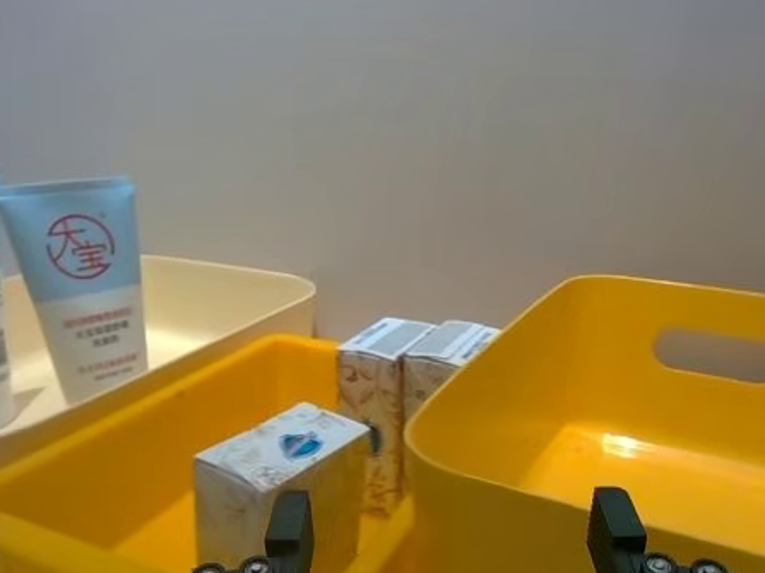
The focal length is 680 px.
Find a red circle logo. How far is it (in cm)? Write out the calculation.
Position in the image: (79, 247)
Opposite edges: (81, 214), (81, 277)
Size in the image = 277 − 214 = 63 px
Physical size ≈ 3.7 cm
Depth = focal length × physical size ÷ size in the image = 680 × 3.7 ÷ 63 = 39.9 cm
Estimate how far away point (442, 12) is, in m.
0.460
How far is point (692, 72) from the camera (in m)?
0.411
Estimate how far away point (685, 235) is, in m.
0.444
